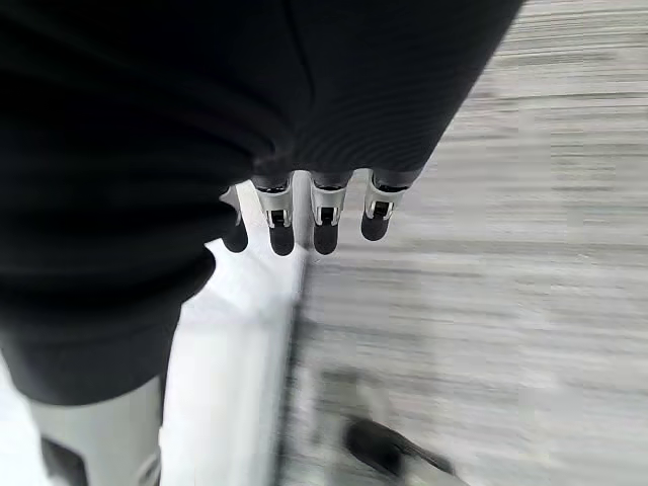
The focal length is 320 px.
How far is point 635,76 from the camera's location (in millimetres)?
639

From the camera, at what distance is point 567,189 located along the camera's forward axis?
24.42 inches

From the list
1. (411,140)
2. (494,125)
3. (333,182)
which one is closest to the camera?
(411,140)

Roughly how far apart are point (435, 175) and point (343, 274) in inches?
11.60

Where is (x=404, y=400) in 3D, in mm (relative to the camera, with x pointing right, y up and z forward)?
(182, -270, 609)

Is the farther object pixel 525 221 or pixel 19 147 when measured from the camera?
pixel 525 221

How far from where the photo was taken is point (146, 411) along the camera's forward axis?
0.224 feet

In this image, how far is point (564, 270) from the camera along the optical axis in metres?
0.587

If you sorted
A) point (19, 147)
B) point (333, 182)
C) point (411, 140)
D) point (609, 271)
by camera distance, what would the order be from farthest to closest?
point (609, 271) > point (333, 182) > point (411, 140) > point (19, 147)

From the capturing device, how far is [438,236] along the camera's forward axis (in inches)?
26.15

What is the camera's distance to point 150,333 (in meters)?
0.061

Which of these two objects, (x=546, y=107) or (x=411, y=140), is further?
(x=546, y=107)

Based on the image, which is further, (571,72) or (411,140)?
(571,72)

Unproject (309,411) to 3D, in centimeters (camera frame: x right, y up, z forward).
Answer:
(0.1, -28.8, 60.1)

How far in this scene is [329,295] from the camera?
0.687 m

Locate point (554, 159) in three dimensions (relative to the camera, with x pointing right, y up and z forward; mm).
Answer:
(492, 198, 642)

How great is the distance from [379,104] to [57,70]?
53 mm

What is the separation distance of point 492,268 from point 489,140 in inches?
11.10

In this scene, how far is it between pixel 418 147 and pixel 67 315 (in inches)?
3.19

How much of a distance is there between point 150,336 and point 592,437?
0.733 meters

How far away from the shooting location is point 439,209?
678 millimetres

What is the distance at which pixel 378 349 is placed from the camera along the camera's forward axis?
0.636 metres

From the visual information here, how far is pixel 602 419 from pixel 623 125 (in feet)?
1.822
